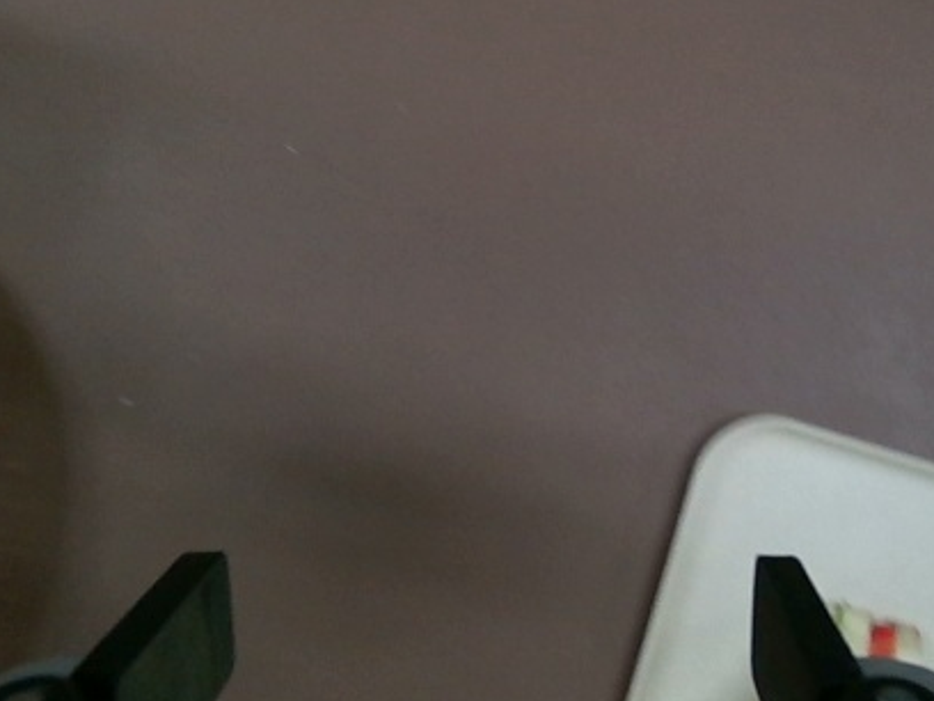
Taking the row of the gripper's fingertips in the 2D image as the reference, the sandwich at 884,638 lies below it.
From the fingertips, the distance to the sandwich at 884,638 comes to 28.3 cm.
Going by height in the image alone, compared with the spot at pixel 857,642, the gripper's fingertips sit higher.
